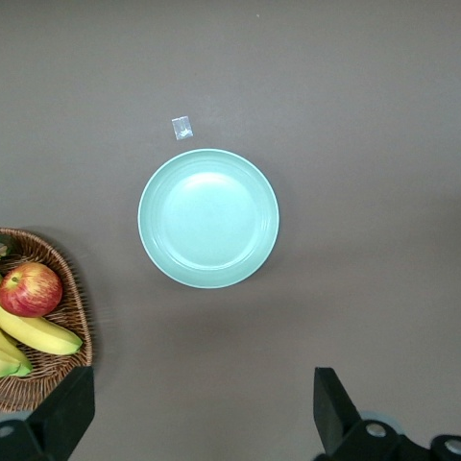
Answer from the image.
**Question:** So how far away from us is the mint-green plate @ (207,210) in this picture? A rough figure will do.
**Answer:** 542 millimetres

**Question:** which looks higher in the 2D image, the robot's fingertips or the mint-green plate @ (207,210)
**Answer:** the mint-green plate @ (207,210)

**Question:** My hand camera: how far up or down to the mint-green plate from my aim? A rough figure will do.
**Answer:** 63 millimetres up

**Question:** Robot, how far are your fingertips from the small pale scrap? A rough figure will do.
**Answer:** 431 millimetres

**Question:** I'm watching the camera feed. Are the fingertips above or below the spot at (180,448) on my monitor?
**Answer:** above

